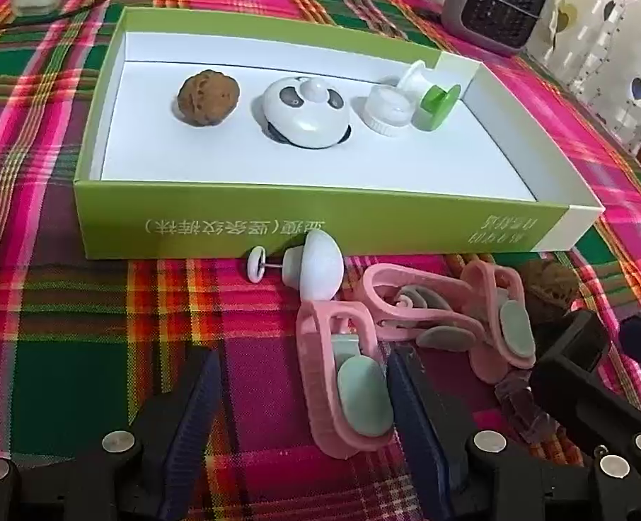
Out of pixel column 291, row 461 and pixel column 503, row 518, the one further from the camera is pixel column 291, row 461.
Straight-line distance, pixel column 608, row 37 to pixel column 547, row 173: 793 millimeters.
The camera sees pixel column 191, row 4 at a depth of 294 millimeters.
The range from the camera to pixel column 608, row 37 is 694 millimeters.
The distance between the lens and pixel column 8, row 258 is 124 millimeters.
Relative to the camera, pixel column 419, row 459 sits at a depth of 85 millimeters.
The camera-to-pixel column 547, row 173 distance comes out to 231 millimeters.
